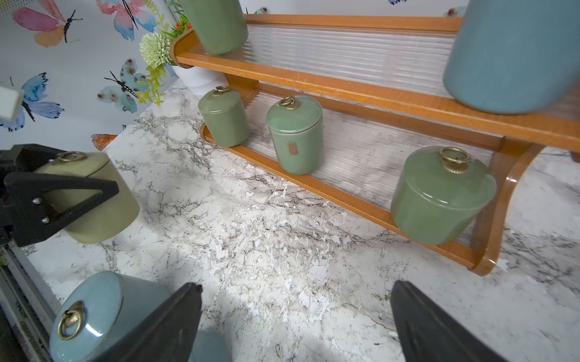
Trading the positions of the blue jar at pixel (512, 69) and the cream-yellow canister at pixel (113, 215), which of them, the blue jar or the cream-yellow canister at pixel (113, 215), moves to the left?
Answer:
the blue jar
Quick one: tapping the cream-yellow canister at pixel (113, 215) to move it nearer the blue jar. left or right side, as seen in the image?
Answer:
left
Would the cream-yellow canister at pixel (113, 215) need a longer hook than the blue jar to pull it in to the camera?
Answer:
yes
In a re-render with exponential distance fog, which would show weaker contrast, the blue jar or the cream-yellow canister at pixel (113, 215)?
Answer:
the cream-yellow canister
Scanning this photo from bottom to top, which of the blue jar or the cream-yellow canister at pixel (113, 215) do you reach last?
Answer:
the blue jar
